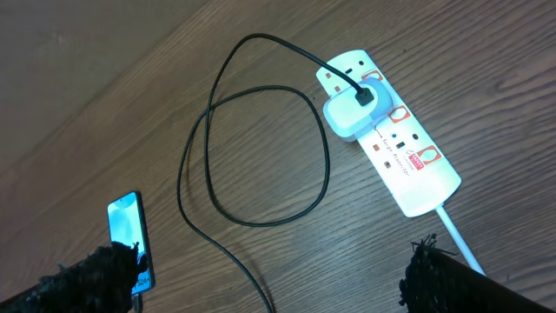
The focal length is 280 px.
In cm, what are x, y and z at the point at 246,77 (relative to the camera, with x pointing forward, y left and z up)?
(43.2, 4.5, 11.9)

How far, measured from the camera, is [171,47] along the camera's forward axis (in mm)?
514

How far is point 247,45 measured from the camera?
44.4 cm

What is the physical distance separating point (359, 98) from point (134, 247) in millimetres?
405

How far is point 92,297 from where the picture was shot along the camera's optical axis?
72 mm

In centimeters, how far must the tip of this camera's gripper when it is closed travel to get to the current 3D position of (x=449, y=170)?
25.5

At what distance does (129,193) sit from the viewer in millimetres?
473

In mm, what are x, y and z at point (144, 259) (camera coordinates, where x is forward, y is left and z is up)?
(437, 204, -162)

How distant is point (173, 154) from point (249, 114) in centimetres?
15.0

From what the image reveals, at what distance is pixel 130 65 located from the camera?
549 millimetres

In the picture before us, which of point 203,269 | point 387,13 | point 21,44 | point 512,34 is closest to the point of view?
point 512,34

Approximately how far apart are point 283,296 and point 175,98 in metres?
0.35

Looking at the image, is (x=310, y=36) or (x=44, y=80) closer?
(x=310, y=36)

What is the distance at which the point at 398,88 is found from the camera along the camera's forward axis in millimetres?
338

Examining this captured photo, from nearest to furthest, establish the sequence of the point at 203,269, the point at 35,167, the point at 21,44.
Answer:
the point at 203,269 < the point at 21,44 < the point at 35,167

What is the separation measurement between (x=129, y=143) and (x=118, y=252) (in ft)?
1.58

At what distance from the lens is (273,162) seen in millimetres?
388

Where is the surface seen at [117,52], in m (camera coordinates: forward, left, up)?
(0.517, 0.291, 0.189)

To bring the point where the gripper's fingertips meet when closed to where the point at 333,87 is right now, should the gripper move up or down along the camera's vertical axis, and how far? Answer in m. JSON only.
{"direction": "up", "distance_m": 0.118}

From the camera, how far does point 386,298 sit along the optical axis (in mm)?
302

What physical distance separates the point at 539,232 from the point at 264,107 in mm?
333

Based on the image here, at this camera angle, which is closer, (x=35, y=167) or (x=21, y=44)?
(x=21, y=44)

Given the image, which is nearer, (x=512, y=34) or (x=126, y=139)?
(x=512, y=34)

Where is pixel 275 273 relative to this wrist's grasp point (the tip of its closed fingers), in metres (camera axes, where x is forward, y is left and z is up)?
(0.261, -0.001, -0.115)

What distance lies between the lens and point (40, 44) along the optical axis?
0.45 meters

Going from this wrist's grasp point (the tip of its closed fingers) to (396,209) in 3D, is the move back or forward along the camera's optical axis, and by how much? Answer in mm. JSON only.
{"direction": "forward", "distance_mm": 220}

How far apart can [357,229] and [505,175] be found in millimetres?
158
